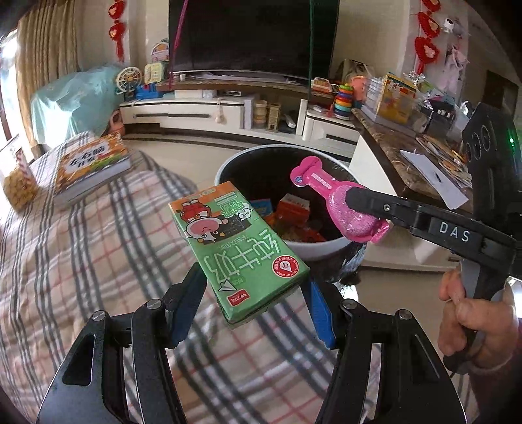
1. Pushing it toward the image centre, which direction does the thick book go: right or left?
right
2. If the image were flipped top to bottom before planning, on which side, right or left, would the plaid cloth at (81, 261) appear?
left
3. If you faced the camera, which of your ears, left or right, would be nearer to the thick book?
right
